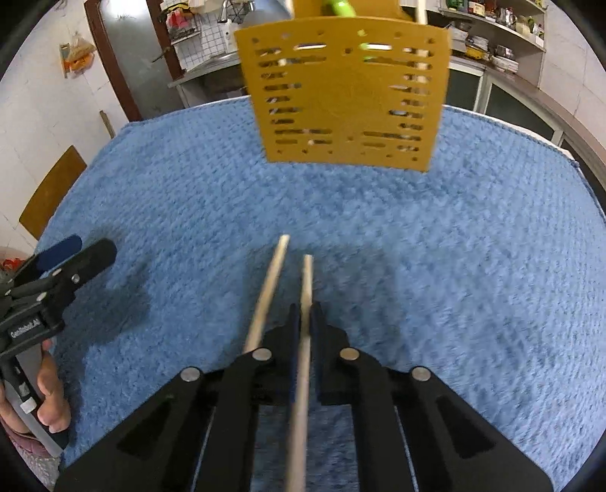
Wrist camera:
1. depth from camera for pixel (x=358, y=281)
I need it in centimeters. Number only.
13.6
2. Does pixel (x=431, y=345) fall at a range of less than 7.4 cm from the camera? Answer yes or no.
no
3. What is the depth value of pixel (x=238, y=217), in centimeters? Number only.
17.7
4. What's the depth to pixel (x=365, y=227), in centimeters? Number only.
15.6
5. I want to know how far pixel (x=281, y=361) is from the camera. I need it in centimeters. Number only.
7.4
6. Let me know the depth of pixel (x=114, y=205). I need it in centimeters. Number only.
22.5
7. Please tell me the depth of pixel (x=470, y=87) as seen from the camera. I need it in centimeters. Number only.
73.2
